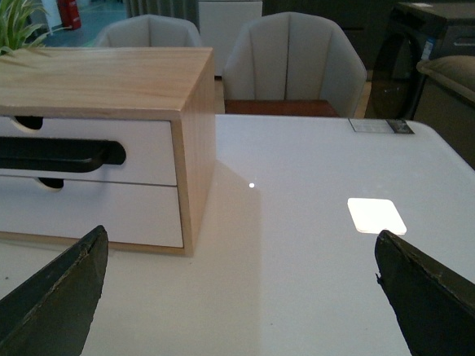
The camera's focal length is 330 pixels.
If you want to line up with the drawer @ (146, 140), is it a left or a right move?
Left.
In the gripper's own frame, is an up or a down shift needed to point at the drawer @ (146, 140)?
Down.
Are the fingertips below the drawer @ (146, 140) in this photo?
Yes.
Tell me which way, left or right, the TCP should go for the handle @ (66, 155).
Left.
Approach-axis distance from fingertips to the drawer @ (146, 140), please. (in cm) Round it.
23 cm.
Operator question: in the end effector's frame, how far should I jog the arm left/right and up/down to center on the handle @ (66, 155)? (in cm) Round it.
Left 16 cm, then down 9 cm.
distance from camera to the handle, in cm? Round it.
33 cm.
